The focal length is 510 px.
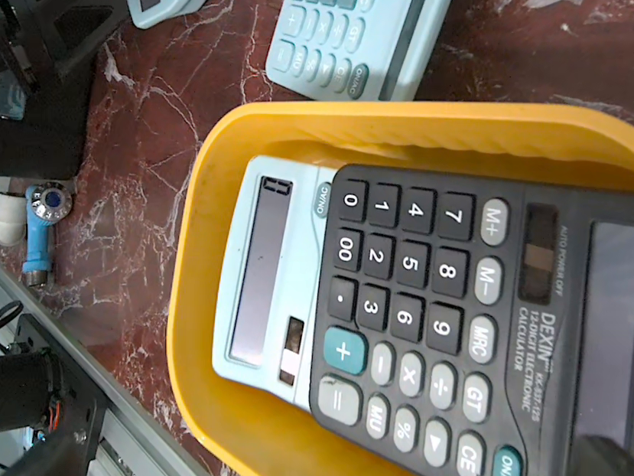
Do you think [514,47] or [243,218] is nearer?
[514,47]

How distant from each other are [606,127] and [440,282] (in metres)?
0.089

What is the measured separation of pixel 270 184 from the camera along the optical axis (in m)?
0.287

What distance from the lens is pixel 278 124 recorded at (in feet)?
0.867

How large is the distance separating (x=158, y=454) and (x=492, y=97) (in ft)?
1.138

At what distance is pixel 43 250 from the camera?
1.838 feet

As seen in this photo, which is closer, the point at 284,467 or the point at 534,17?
the point at 534,17

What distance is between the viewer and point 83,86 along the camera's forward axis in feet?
1.721

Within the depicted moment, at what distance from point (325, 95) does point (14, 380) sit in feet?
1.281

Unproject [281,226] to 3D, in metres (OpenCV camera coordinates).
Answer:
(-0.019, -0.007, 0.287)

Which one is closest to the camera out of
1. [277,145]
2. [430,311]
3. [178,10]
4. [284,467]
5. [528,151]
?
[528,151]

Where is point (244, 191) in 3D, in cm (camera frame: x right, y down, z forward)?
(-4.1, -2.6, 28.8)

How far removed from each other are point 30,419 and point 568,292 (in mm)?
490

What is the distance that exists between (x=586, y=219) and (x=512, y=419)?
0.076 meters

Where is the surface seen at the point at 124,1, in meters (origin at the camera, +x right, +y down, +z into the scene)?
(-0.160, -0.184, 0.410)

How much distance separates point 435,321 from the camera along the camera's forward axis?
8.68 inches

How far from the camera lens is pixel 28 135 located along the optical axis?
48.9cm

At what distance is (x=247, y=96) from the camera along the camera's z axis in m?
0.367

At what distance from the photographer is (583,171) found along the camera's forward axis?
19.0cm

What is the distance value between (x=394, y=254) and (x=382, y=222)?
0.047 feet

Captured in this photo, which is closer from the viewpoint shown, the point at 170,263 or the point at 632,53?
the point at 632,53

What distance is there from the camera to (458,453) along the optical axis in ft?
0.708

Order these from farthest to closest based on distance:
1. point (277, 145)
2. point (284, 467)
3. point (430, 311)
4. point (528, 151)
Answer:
1. point (277, 145)
2. point (284, 467)
3. point (430, 311)
4. point (528, 151)
